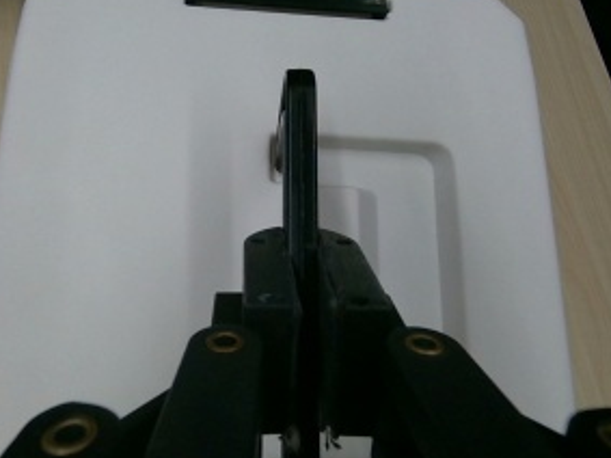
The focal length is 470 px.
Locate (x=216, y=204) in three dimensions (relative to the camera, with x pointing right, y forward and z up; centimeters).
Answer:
(-2.5, 13.2, 0.7)

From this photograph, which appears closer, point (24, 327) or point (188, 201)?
point (24, 327)

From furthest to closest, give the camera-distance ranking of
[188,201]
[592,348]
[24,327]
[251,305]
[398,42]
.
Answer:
[592,348] > [398,42] > [188,201] > [24,327] > [251,305]

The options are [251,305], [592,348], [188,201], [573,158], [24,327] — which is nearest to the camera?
[251,305]

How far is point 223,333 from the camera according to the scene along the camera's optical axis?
0.231ft

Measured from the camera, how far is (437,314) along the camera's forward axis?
16.7 centimetres

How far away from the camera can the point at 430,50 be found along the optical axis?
0.175 meters

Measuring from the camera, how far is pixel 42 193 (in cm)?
12.1

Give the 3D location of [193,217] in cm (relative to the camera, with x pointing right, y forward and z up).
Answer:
(-3.2, 12.9, 0.3)

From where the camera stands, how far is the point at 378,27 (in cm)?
17.1

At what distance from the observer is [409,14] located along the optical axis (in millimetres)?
175

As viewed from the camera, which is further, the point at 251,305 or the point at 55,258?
the point at 55,258

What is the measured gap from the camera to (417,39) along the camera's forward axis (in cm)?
17.4

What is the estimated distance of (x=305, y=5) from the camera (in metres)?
0.161

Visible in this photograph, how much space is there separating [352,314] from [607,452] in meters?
0.034

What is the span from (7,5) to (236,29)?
0.343 meters

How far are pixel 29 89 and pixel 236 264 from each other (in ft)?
0.271

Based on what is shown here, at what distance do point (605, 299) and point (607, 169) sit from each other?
0.125 m

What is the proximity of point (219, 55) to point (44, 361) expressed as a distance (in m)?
0.106

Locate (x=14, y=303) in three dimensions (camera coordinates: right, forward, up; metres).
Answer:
(-0.074, 0.111, -0.019)

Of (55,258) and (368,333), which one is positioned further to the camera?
(55,258)

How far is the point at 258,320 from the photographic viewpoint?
7.4 cm

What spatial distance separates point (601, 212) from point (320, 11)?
392 mm
